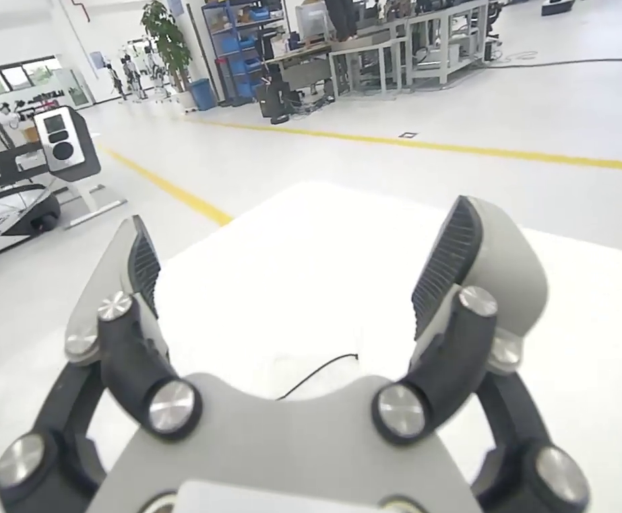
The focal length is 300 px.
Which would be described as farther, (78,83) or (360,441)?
(78,83)

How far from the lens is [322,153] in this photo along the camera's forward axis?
2.495 metres

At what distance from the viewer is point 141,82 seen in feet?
18.395

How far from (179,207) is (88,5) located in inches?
256.48

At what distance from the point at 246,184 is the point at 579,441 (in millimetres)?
2274

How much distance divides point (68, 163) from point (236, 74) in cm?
508.0

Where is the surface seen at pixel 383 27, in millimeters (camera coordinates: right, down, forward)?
(877, -2725, 3149)

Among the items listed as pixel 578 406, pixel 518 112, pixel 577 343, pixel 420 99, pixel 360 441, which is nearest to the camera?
pixel 360 441

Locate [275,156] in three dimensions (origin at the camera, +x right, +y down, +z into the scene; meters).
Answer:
(-0.326, -0.935, 2.624)

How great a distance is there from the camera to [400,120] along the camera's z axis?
106.65 inches

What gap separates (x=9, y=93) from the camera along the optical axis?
15.948 ft

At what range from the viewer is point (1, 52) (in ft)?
15.279

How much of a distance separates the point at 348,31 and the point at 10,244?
3902 mm

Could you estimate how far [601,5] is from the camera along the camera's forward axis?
13.759 feet

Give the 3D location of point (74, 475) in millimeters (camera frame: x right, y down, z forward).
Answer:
(-46, 41, 64)

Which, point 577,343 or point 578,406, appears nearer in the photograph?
point 578,406

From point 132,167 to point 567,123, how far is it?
3.941m

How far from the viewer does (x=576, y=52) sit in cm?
318.1

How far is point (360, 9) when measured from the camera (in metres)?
3.251

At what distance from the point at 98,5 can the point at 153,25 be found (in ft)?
8.360

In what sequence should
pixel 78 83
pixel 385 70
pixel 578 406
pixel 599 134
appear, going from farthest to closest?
pixel 78 83, pixel 385 70, pixel 599 134, pixel 578 406

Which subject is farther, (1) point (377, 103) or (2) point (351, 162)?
(1) point (377, 103)

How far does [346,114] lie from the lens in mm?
3205
